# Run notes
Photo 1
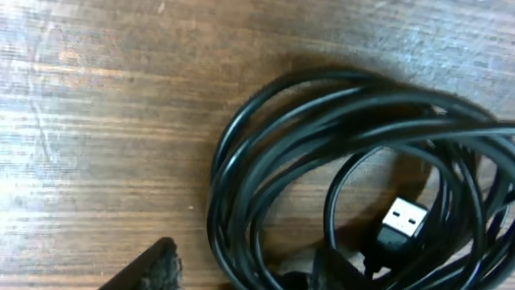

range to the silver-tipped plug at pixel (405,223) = 12.1 centimeters.
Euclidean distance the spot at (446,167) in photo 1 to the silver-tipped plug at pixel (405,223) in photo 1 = 2.8 centimeters.
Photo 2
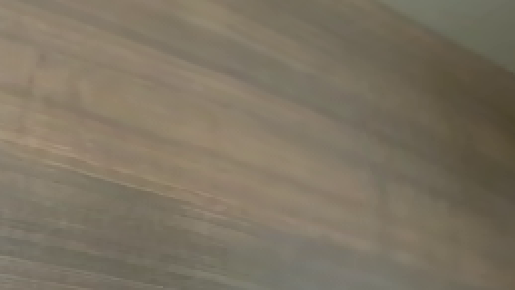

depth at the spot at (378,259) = 63.2 centimeters.
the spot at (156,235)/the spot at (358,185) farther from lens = The spot at (358,185).
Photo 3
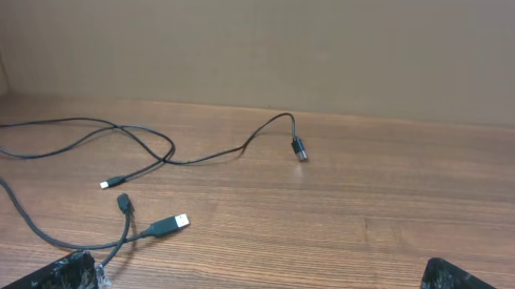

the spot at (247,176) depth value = 43.7 centimeters.
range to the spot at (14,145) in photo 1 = 8.6 centimeters.
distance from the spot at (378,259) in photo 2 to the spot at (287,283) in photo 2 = 12.3 centimeters.
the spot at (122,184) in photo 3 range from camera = 41.3 centimeters.
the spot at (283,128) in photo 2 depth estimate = 64.6 centimeters.
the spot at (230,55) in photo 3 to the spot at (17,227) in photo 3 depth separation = 24.9 centimeters.
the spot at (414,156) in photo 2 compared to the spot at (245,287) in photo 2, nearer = The spot at (245,287) in photo 2.
